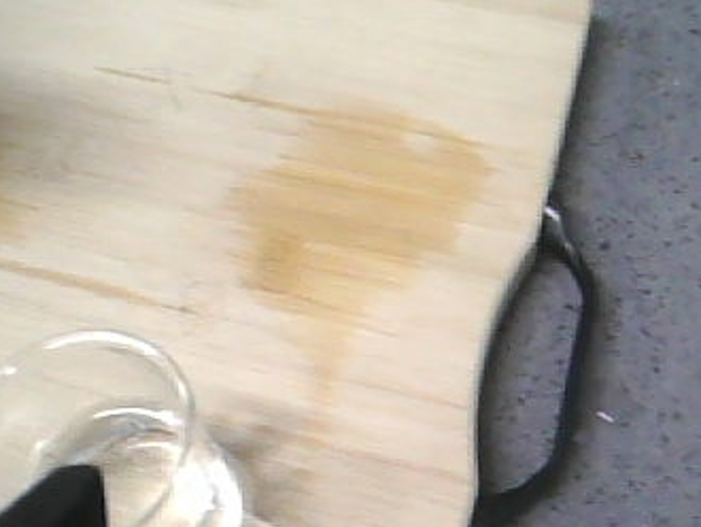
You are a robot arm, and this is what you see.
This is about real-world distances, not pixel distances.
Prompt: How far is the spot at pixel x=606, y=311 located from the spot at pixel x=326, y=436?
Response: 93 mm

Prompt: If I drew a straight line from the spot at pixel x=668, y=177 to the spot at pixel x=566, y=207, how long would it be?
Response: 35 mm

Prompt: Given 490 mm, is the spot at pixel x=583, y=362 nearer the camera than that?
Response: yes

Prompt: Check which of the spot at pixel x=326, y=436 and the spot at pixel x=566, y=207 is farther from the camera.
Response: the spot at pixel x=566, y=207

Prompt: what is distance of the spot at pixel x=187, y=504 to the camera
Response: 245 mm

